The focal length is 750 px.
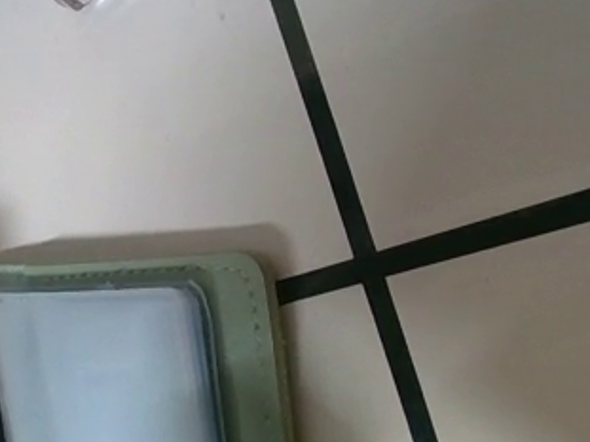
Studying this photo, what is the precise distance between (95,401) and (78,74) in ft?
0.206

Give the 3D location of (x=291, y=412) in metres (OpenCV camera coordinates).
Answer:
(-0.001, 0.032, 0.126)

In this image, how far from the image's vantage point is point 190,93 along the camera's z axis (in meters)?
0.129

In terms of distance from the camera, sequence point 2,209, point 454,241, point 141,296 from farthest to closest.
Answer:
point 2,209
point 141,296
point 454,241

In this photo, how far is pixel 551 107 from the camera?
99 mm

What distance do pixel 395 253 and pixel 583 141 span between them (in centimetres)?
2.9

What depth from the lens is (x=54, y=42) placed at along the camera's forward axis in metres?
0.145

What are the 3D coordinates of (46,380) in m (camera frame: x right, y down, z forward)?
(-0.050, 0.032, 0.144)

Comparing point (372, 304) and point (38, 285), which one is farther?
point (38, 285)

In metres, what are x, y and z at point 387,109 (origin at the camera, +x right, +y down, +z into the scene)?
(0.013, -0.016, 0.111)

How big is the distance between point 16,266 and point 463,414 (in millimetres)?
97

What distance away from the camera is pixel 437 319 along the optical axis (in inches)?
4.36

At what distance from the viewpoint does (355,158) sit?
11.4 centimetres

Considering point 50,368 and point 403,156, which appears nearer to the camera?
point 403,156

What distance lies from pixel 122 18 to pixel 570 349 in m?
0.092

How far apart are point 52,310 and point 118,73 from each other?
0.047 meters

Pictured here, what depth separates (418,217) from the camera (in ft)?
0.361

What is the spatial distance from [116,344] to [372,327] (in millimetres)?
47

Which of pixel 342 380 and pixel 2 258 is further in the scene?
pixel 2 258

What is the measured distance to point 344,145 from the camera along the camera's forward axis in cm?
11.5

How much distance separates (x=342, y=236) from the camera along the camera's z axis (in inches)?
4.60

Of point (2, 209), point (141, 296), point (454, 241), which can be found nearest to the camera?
point (454, 241)

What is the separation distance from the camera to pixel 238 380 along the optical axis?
0.122 meters
